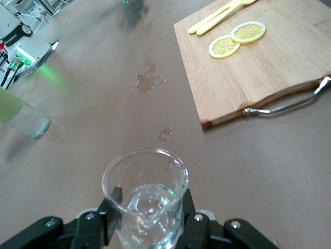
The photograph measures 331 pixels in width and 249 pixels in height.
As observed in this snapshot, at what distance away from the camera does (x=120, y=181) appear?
0.170 m

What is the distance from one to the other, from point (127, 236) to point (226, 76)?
0.923 ft

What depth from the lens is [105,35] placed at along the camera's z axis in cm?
74.4

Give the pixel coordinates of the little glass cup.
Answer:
(146, 201)

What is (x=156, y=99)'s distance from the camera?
41.1 centimetres

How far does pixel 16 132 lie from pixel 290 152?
0.737 m

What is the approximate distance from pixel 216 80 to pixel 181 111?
0.077m

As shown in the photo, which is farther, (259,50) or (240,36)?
(240,36)

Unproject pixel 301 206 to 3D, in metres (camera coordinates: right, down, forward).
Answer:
(0.139, 0.084, 0.210)

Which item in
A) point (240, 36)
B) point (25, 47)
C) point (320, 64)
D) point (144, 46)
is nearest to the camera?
point (320, 64)

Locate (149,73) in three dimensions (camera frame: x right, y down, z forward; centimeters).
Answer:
(-3.7, -11.5, 47.3)

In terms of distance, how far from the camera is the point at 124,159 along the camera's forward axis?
7.57 inches

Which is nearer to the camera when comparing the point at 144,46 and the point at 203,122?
the point at 203,122

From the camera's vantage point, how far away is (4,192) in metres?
0.485

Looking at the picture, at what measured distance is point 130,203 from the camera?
156 millimetres

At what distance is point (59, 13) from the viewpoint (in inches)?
55.43

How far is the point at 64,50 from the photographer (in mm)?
879

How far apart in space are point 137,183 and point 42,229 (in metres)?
0.078
